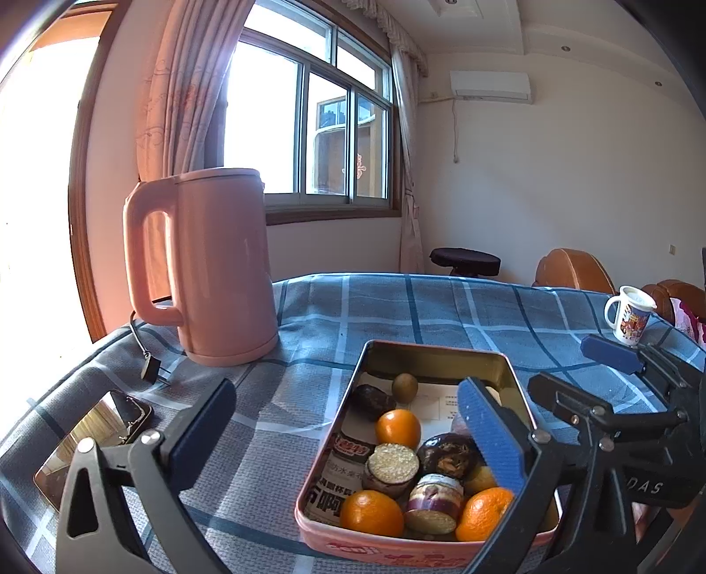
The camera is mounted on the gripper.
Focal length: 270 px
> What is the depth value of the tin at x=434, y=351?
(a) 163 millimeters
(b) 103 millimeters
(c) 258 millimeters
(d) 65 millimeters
(c) 258 millimeters
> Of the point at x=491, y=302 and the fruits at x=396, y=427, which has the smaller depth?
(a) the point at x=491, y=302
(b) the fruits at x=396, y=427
(b) the fruits at x=396, y=427
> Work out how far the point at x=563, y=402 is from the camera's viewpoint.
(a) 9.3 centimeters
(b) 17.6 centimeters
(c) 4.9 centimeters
(a) 9.3 centimeters
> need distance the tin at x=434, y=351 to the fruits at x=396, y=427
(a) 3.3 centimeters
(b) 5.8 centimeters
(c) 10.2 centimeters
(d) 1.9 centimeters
(c) 10.2 centimeters
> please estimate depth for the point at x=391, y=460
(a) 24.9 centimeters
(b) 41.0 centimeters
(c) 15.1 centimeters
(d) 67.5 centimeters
(c) 15.1 centimeters
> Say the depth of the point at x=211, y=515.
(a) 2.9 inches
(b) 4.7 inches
(b) 4.7 inches
